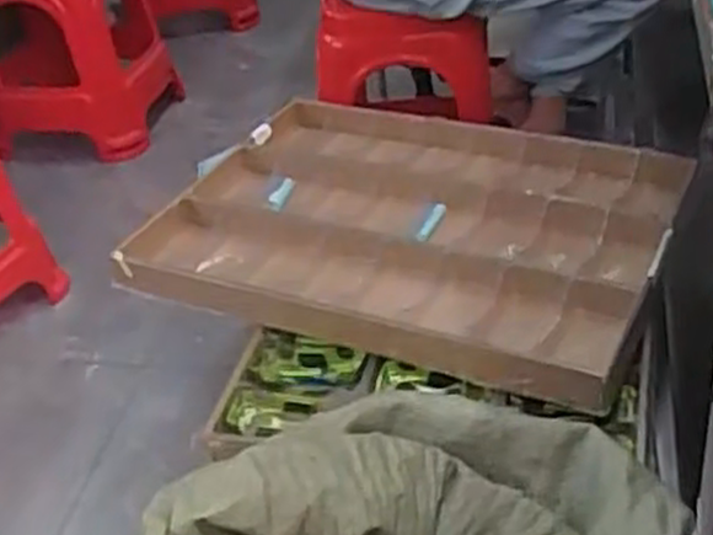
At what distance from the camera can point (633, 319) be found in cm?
107.2

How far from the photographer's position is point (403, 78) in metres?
2.050

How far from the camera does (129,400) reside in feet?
4.953

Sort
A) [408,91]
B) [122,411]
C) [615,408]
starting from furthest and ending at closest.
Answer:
[408,91] > [122,411] > [615,408]

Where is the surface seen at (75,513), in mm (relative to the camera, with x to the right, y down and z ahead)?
(-381, 335, 1362)

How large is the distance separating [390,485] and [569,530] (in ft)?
0.480

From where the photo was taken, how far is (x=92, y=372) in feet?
5.277

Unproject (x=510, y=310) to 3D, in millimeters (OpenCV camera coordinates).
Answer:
(183, 51, 1138)

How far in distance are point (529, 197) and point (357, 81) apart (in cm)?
52.0

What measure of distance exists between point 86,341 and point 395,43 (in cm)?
71.6

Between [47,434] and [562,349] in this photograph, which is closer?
[562,349]

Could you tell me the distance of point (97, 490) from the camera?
1389 millimetres

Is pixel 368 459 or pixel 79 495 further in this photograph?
pixel 79 495

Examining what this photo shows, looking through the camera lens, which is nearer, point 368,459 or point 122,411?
point 368,459

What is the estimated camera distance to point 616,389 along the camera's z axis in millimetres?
1009

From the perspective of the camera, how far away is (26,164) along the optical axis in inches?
85.65

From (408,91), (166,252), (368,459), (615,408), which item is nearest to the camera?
(368,459)

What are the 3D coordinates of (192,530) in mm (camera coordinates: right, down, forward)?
(-106, 171, 645)

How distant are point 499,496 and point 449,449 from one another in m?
0.059

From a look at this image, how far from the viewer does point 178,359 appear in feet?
5.107

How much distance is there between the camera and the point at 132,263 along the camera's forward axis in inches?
48.34

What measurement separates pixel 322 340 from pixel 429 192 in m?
0.290

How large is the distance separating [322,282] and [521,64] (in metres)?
0.672
